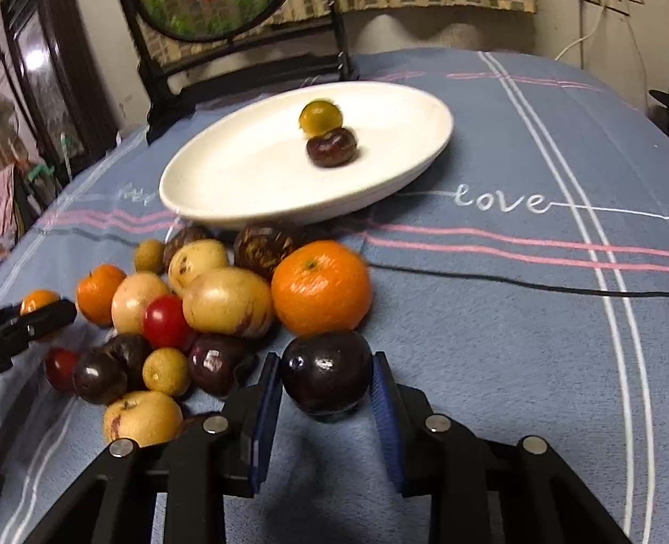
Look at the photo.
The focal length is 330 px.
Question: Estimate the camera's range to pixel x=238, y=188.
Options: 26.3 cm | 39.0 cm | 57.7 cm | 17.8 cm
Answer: 26.3 cm

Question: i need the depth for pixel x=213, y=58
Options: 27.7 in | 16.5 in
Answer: 16.5 in

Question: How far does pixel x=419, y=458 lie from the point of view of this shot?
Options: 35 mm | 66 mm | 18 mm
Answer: 66 mm

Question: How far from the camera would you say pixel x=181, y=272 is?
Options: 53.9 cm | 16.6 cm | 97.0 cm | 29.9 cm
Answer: 16.6 cm

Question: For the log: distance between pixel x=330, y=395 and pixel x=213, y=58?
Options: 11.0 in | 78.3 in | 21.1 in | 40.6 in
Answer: 21.1 in

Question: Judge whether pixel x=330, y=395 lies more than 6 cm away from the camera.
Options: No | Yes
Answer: Yes

